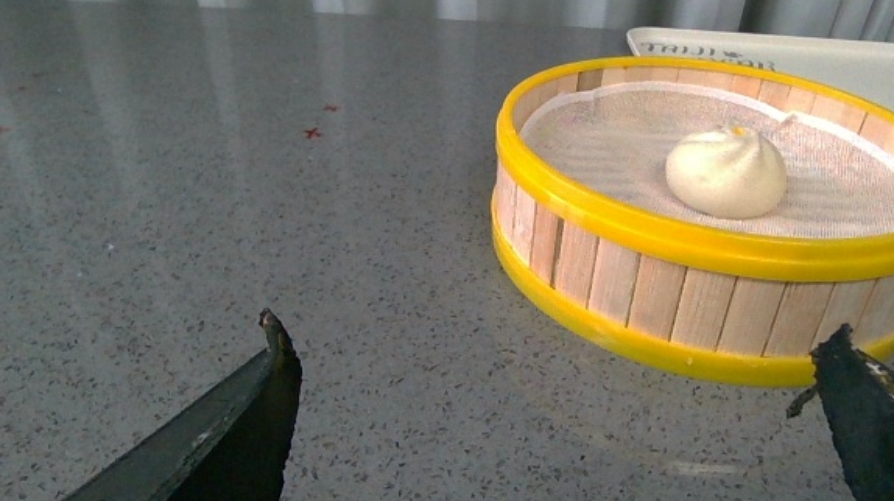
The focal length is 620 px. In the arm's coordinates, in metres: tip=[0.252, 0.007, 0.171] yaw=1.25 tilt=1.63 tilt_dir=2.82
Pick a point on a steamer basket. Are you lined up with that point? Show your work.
Steamer basket: pixel (690, 299)
Spot straight below the gripper: below the picture
Error right in the picture ≈ 0.066 m
Error up in the picture ≈ 0.118 m
Picture right, in the arm's axes = (cos(yaw), sin(yaw)) = (cos(1.25), sin(1.25)) = (0.315, 0.949)
Picture up, in the arm's axes = (-sin(yaw), cos(yaw)) = (-0.949, 0.315)
Move = error right · picture right + error up · picture up = 0.066 · (0.315, 0.949) + 0.118 · (-0.949, 0.315) = (-0.091, 0.100) m
Target = tip + move = (0.252, 0.007) + (-0.091, 0.100) = (0.161, 0.107) m
Length of the move = √((-0.091)² + 0.100²) = 0.135 m
Lined up (within 0.02 m)? 0.135 ≥ 0.02, so no
